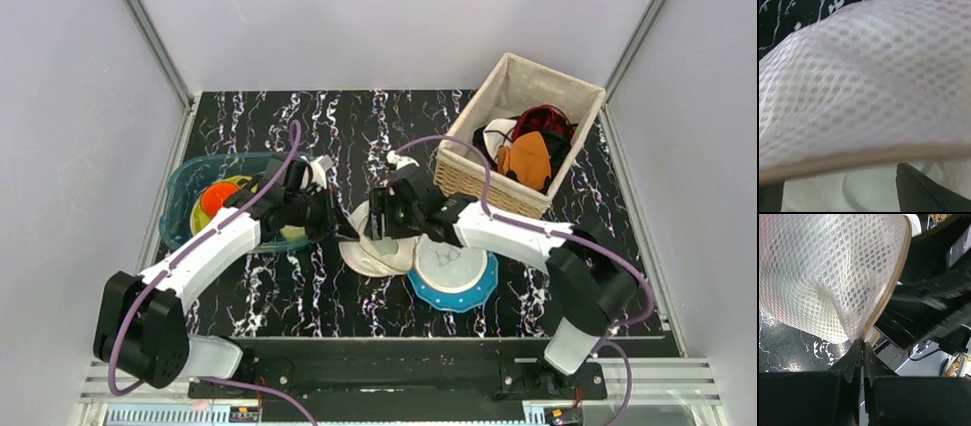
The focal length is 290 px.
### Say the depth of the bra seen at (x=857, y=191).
0.183m

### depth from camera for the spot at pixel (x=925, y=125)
0.096m

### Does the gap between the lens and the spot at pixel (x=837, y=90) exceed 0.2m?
no

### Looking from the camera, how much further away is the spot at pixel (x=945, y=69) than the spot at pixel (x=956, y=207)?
0.026m

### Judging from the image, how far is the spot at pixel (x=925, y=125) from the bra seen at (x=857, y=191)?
0.103m

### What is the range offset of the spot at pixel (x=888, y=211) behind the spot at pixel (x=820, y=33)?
0.063m

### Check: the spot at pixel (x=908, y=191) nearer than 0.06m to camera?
no

